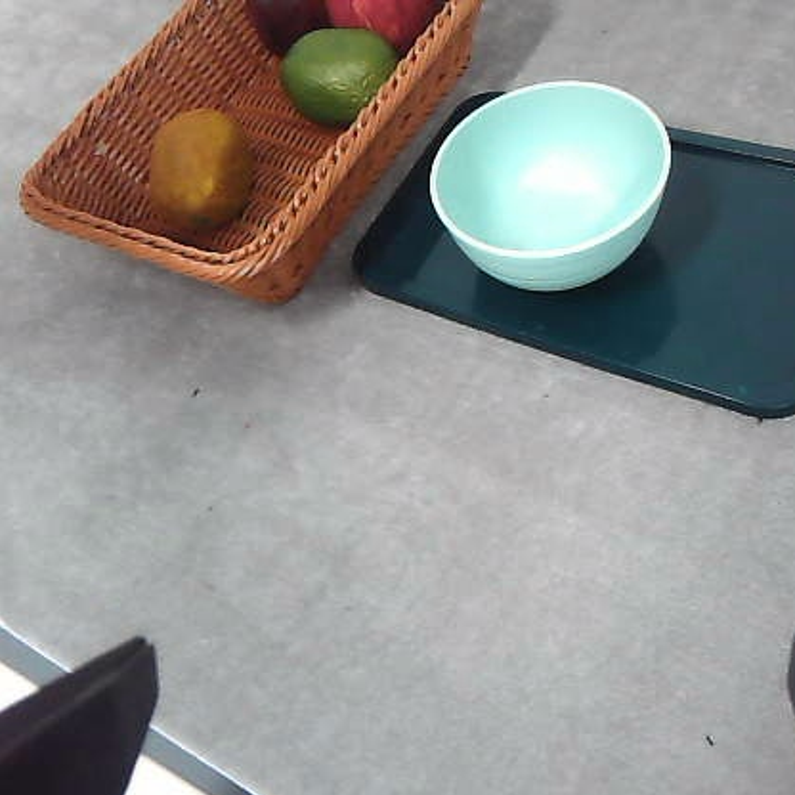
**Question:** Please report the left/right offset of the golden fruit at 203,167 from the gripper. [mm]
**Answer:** 153 mm to the left.

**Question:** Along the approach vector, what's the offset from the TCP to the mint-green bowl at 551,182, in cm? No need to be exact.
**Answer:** 39 cm.

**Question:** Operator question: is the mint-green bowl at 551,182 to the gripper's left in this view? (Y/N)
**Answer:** N.

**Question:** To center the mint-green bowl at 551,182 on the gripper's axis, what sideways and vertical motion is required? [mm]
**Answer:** 44 mm to the right, 41 mm up.

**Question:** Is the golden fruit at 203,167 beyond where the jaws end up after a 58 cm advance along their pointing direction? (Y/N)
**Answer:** N.

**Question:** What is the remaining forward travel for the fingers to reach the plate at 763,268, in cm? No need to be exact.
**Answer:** 34 cm.

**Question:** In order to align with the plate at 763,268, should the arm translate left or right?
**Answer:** Right.

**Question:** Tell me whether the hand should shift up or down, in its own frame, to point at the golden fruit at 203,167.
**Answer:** Up.

